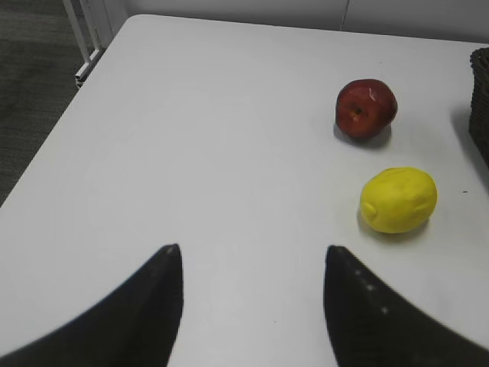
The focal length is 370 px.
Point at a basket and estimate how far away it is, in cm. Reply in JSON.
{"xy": [481, 100], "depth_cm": 40.2}
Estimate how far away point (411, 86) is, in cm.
50.7
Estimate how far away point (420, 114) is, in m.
0.474
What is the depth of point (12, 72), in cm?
170.5
